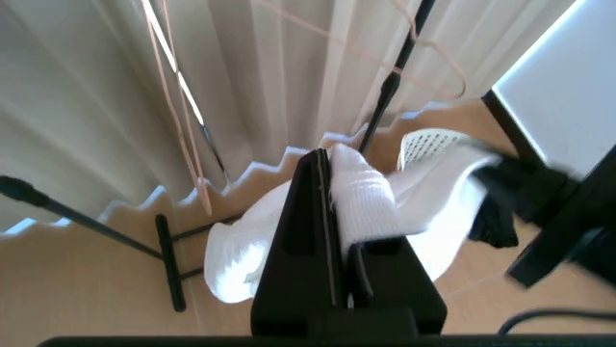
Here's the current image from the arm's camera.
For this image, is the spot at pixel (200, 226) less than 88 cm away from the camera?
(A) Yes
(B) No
(B) No
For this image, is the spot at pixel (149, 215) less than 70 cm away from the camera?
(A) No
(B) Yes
(A) No
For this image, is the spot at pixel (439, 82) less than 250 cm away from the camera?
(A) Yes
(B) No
(A) Yes
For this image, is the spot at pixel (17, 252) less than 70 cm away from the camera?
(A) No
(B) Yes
(A) No
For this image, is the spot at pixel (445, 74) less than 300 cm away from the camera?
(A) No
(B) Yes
(B) Yes
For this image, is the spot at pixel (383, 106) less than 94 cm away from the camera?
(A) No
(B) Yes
(B) Yes
